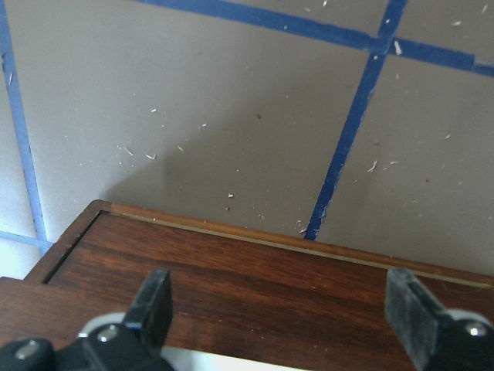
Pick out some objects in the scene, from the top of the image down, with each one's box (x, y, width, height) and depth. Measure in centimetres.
blue tape strip: [0, 0, 46, 241]; 24.8 cm
blue tape strip: [305, 0, 101, 240]; 20.2 cm
blue tape strip: [135, 0, 246, 50]; 21.1 cm
blue tape strip: [394, 38, 100, 39]; 21.0 cm
dark brown wooden cabinet: [0, 201, 494, 170]; 24.3 cm
blue tape strip: [0, 231, 52, 26]; 34.3 cm

